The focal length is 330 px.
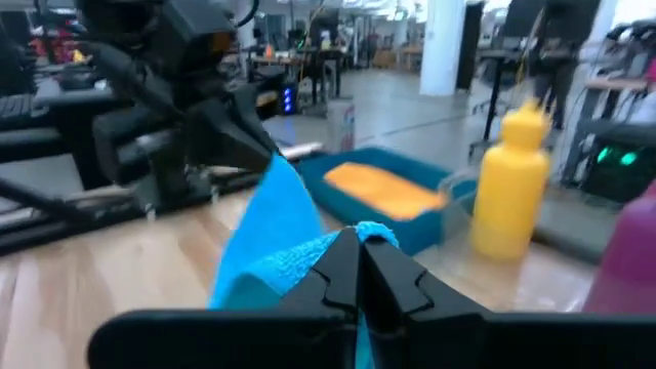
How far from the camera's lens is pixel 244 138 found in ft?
0.870

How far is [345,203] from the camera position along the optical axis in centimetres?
48.6

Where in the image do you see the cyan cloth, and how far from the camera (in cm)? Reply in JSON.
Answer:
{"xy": [371, 231], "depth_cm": 10.2}

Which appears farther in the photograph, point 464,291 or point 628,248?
point 464,291

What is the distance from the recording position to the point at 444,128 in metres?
4.258

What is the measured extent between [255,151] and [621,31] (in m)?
3.823

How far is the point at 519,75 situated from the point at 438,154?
97.4 centimetres

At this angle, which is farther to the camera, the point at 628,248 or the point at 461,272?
the point at 461,272

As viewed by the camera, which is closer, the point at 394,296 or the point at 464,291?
the point at 394,296

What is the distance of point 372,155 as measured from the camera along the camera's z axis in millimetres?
664

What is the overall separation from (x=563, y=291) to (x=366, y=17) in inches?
228.80

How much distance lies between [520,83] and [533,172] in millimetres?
3091

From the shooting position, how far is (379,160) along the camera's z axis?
0.660 m

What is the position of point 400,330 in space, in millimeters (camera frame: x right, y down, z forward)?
(14, 28, 63)

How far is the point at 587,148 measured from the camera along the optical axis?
2616 mm

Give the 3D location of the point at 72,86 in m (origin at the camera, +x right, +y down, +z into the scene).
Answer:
(-0.627, -0.243, 0.811)

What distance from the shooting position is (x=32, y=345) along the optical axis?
0.314 metres

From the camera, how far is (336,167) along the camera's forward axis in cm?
61.9
